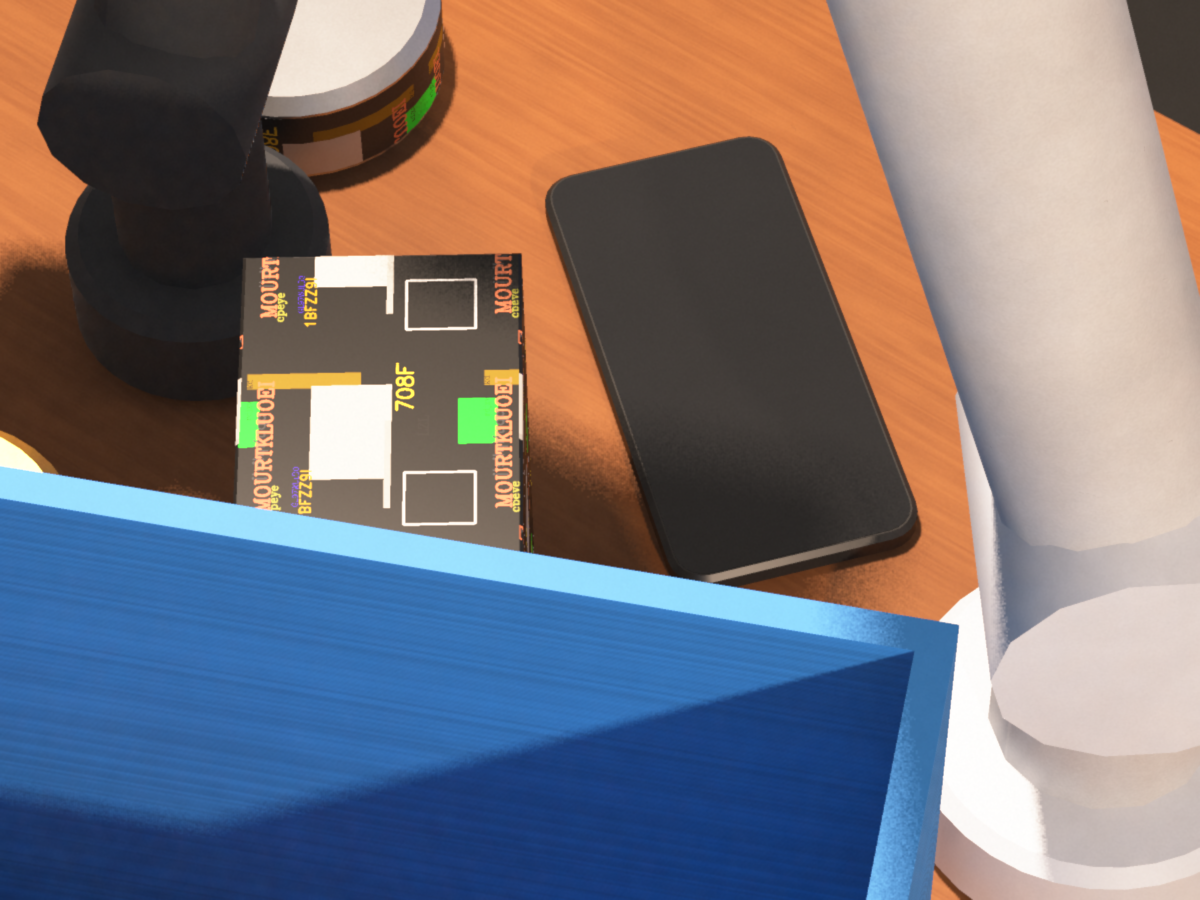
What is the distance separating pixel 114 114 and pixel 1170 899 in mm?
331

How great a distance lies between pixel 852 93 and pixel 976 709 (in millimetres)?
234

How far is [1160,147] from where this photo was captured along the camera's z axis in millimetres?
905

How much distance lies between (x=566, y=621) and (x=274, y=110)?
1.131 feet

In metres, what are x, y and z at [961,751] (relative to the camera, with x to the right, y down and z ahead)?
(0.091, 0.076, 1.092)

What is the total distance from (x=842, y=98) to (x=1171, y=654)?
304 millimetres

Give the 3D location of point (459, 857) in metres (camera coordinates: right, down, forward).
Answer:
(-0.032, 0.094, 1.001)

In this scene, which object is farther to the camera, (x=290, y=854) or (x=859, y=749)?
(x=290, y=854)

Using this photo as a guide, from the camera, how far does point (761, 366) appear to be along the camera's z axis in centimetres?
119.4

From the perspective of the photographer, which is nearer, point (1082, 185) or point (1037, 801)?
point (1082, 185)

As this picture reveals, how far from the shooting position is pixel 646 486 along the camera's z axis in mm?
1172

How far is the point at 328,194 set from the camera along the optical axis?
124.0 cm

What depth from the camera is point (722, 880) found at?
984mm

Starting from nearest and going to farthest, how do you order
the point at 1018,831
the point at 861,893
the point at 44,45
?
the point at 861,893 < the point at 1018,831 < the point at 44,45

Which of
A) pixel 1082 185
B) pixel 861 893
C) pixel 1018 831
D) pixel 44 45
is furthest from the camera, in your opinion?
pixel 44 45

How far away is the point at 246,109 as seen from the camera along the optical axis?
1.11m

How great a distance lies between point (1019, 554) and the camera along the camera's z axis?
1.00 m

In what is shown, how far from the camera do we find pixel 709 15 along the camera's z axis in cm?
127.7

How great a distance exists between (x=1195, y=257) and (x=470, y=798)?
0.34m

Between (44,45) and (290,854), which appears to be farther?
(44,45)

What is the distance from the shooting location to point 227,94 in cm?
110.1

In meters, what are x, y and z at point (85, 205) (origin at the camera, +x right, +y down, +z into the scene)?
(-0.141, -0.067, 1.194)

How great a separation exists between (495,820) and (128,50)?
0.23 m
